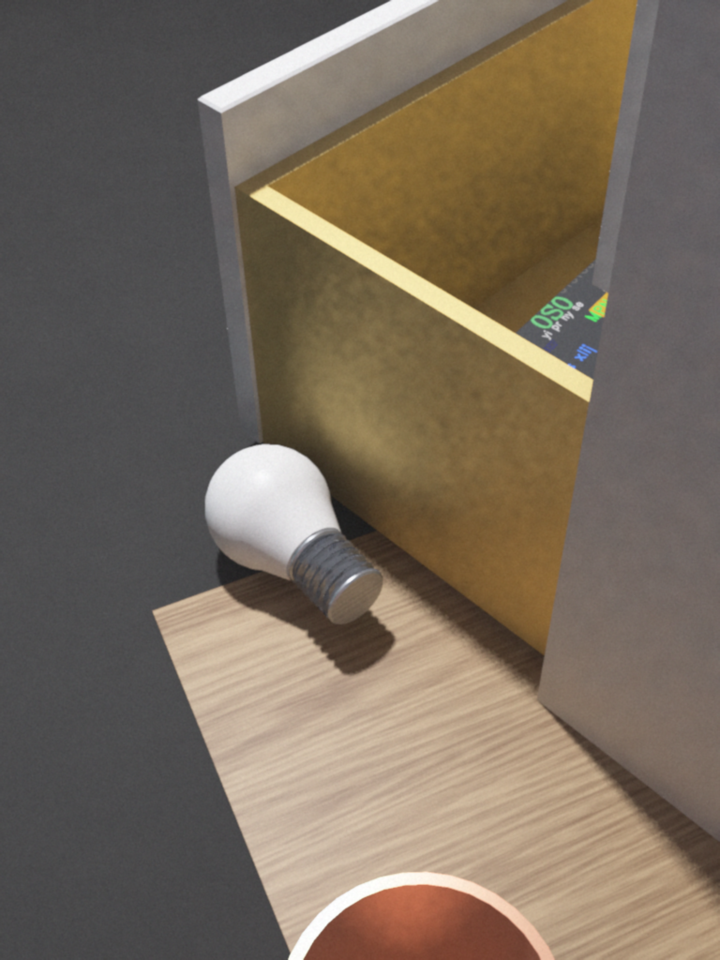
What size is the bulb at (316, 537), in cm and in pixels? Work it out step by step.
Physical size ~ 7.6 cm
Endpoints: (214, 474), (383, 579)
Size in the image = sqrt((383 - 214)**2 + (579 - 474)**2) = 199 px
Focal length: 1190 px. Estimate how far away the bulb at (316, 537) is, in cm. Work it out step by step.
Distance = focal length * physical size / size in the image = 1190 * 7.6 / 199 = 45.4 cm
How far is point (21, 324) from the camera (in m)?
0.58
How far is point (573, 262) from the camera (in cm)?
58.2
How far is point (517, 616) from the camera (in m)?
0.43
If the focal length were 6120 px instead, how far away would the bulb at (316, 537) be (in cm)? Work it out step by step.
Distance = focal length * physical size / size in the image = 6120 * 7.6 / 199 = 233.7 cm
